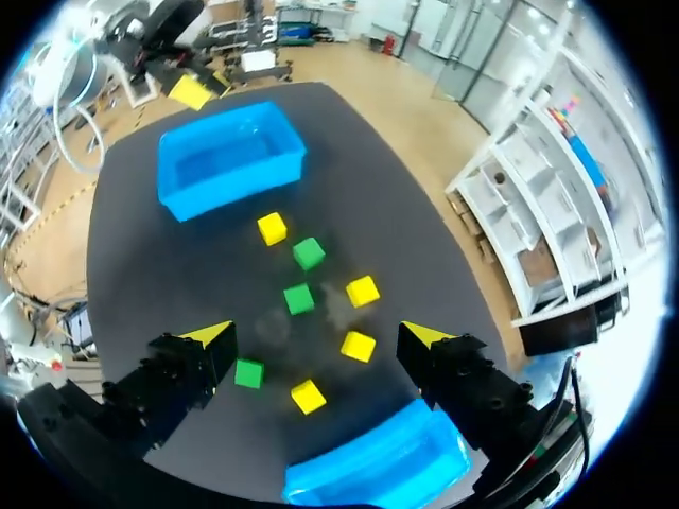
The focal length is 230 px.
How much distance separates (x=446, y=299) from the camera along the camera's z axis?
319 millimetres

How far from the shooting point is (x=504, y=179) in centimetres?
96.8

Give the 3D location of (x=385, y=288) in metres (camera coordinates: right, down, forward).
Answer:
(0.086, 0.060, 0.313)

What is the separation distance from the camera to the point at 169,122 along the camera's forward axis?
392mm

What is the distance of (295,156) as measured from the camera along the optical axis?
30.4 cm

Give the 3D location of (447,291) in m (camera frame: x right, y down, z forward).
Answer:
(0.198, 0.071, 0.324)

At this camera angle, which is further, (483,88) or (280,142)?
(483,88)

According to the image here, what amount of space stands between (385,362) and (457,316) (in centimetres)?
14.6

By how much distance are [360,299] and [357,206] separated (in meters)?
0.158

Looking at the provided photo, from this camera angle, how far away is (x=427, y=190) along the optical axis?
4.609 feet

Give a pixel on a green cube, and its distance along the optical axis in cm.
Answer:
(299, 299), 26.3 cm

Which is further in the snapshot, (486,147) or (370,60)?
(370,60)

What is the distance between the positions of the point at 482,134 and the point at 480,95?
2.162 ft

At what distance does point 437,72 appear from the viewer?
2.300m

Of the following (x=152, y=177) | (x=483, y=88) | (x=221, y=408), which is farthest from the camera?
(x=483, y=88)

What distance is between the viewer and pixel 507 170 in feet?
3.020

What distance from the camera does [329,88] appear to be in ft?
1.674

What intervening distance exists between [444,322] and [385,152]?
1.135 feet
